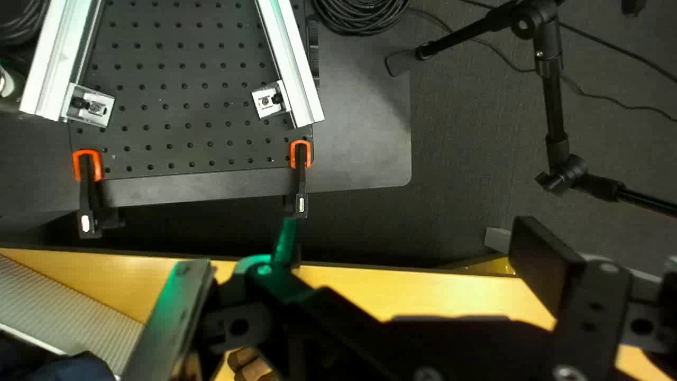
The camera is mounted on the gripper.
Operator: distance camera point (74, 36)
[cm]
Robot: 45.0
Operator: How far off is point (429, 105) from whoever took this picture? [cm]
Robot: 143.8
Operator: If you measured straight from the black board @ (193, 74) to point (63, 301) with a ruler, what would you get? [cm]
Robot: 36.0
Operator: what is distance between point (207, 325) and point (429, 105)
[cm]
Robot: 142.7
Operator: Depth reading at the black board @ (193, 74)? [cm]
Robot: 50.2
